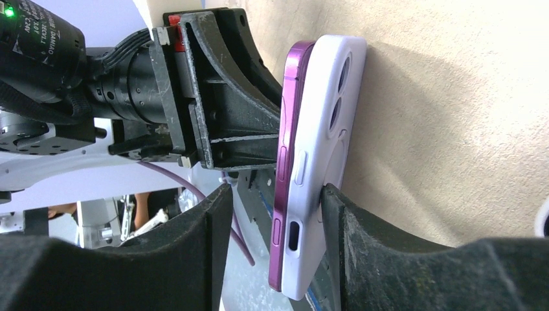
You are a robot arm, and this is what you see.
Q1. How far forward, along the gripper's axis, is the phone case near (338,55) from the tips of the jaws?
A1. 1.2 inches

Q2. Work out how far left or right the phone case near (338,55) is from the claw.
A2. Right 1.1 inches

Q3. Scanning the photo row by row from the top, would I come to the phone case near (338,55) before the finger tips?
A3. Yes

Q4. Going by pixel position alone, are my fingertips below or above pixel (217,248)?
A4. Above

